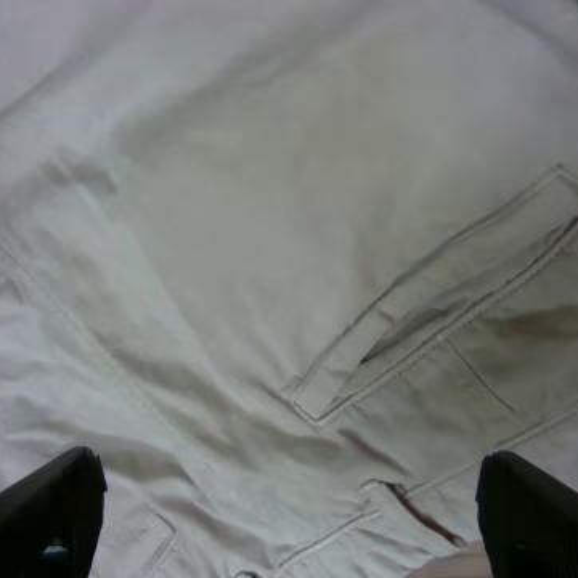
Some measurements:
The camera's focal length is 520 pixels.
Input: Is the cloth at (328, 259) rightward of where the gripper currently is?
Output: yes
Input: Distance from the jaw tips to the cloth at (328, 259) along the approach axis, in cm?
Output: 14.8 cm
